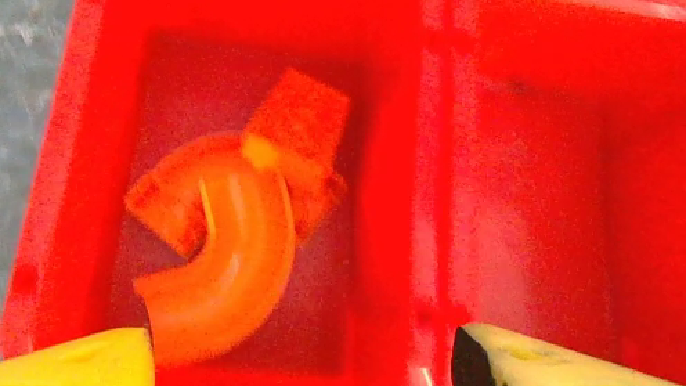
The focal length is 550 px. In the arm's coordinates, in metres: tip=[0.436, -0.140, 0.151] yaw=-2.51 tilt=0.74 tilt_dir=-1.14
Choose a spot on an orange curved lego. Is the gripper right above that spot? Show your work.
Orange curved lego: pixel (208, 303)
Going straight down, the gripper lands at: (251, 330)
Error right in the picture ≈ -0.016 m
Error up in the picture ≈ 0.009 m
Picture right, in the arm's axes = (cos(yaw), sin(yaw)) = (cos(-2.51), sin(-2.51)) = (-0.807, -0.590)
Picture up, in the arm's axes = (-sin(yaw), cos(yaw)) = (0.590, -0.807)
Move = error right × picture right + error up × picture up = -0.016 × (-0.807, -0.590) + 0.009 × (0.590, -0.807) = (0.018, 0.002) m
Goal = tip + move = (0.436, -0.140) + (0.018, 0.002) = (0.454, -0.138) m
Length of the move = √(0.018² + 0.002²) = 0.018 m
Lined up (within 0.02 m)? 0.018 < 0.02, so yes
